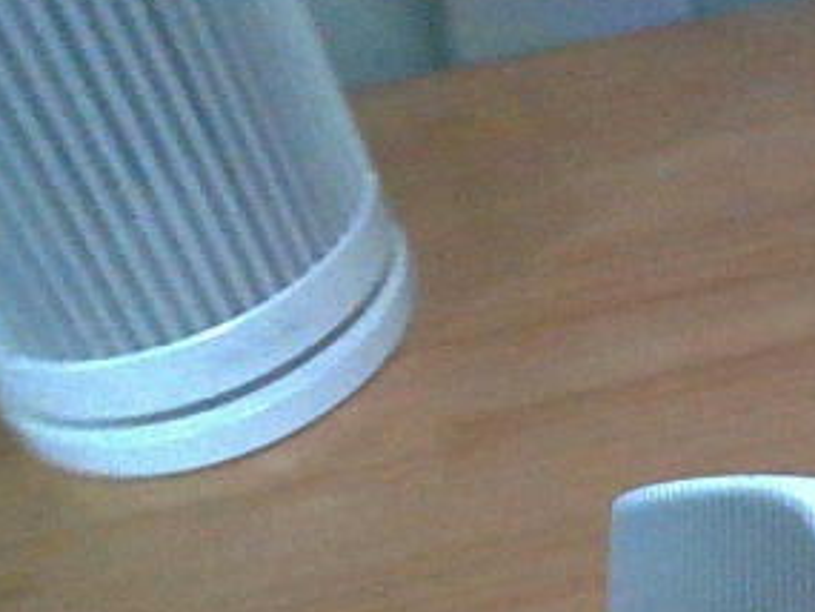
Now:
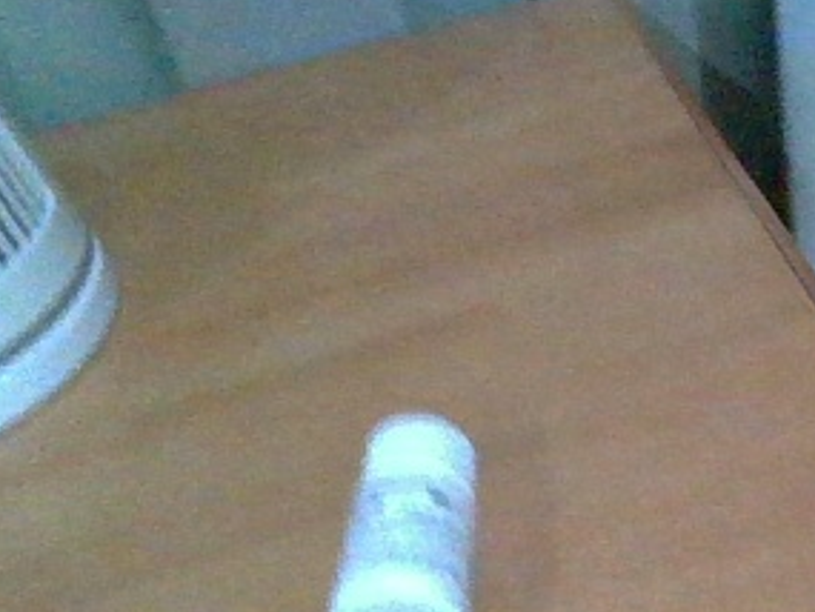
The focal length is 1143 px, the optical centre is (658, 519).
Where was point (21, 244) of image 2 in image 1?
[348, 230]
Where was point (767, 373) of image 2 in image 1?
out of view
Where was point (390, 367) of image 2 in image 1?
[734, 391]
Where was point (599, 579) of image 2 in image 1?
out of view
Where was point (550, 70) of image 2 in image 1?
out of view
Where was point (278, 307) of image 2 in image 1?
[592, 312]
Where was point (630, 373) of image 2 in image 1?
out of view
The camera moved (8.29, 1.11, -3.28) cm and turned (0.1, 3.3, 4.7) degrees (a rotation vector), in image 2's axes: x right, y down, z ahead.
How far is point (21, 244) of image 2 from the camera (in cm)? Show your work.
In image 1: (348, 230)
Lens distortion: small
Corrected for the turn = (348, 230) rotated by (-0.1, -3.3, -4.7) degrees = (253, 256)
Shift in x = 253 - 21 = 232 px
Pixels from centre = 253 - 658 = -405 px
Depth = (focal length * move right - pixels from centre * move ahead) / shift = (1143 * 8.29 - (-405) * (-3.28)) / 232 = (9475.47 - 1328.4) / 232 = 8147.07 / 232 = 35.1 cm
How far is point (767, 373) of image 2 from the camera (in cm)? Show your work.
In image 1: out of view, so can't triangulate
Depth: about 32.7 cm
